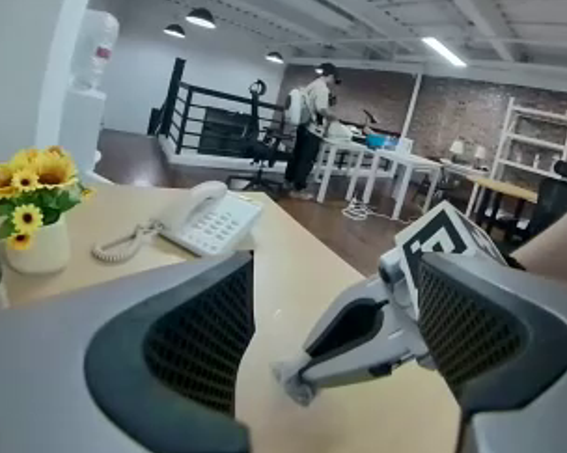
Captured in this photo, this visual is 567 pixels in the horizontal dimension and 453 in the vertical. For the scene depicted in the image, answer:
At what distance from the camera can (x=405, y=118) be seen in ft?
14.862

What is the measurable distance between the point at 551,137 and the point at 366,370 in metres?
4.951

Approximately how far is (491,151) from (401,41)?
2.476m

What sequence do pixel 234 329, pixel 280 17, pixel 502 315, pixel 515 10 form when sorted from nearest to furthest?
pixel 502 315 < pixel 234 329 < pixel 515 10 < pixel 280 17

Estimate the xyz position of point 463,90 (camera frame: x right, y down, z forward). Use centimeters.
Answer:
(309.5, -216.7, 380.0)

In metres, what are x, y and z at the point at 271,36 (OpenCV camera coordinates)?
(-0.346, -3.562, 4.560)

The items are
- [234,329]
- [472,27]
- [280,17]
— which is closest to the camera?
[234,329]

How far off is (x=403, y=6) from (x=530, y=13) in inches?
71.87

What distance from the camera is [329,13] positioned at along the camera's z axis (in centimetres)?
372.0

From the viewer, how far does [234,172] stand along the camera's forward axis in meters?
3.393

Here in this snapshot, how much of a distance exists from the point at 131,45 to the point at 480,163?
6639 mm

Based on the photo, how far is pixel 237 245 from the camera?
2.185 ft

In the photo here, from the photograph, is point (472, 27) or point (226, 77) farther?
point (226, 77)

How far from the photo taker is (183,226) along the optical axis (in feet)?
2.007

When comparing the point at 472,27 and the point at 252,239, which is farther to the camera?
the point at 472,27

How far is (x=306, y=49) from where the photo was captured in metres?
4.641

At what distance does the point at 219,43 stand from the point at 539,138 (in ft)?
19.738

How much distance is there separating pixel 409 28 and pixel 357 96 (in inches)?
65.00

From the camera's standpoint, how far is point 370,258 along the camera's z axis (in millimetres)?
2378

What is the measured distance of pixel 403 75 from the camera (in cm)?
432.7

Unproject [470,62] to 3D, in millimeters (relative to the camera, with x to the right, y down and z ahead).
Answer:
(3105, -2532, 3434)

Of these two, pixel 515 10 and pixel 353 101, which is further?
pixel 353 101

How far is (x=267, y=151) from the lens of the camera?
2.815 m
